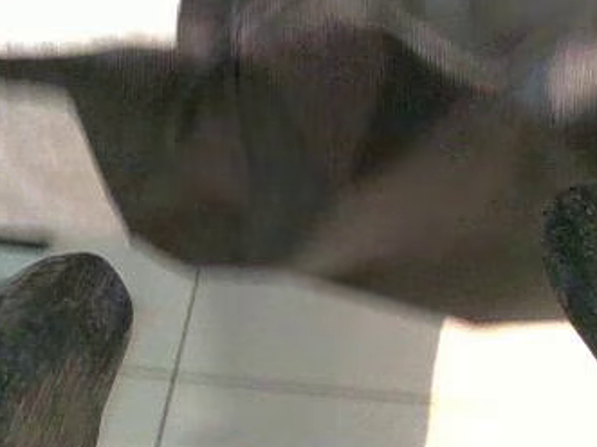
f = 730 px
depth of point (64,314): 8.5 centimetres
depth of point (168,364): 80.1 centimetres
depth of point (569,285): 10.1 centimetres
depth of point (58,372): 7.8 centimetres
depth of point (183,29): 15.3 centimetres
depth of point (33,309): 8.1 centimetres
